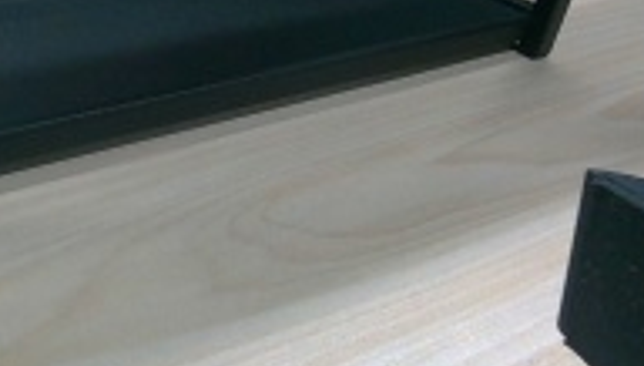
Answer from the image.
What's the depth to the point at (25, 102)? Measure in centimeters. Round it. It's roughly 25 cm from the lens.
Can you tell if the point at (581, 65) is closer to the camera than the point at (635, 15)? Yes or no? Yes.
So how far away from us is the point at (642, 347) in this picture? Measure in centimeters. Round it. The camera is 10 cm from the point at (642, 347).
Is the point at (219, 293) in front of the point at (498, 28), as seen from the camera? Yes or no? Yes.
